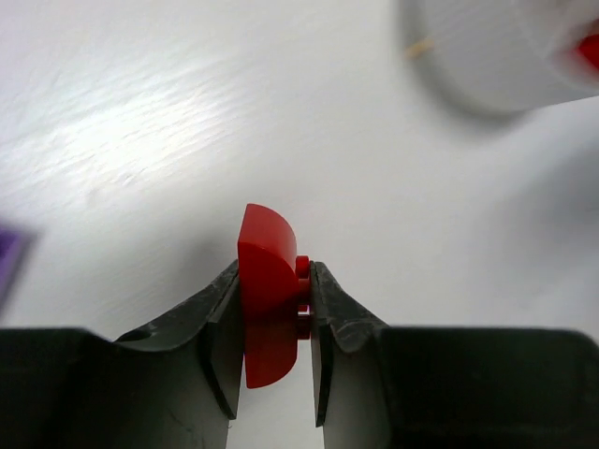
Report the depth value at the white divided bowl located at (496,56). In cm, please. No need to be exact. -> 21 centimetres
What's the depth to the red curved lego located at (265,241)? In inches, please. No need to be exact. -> 5 inches
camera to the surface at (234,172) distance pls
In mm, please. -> 229 millimetres
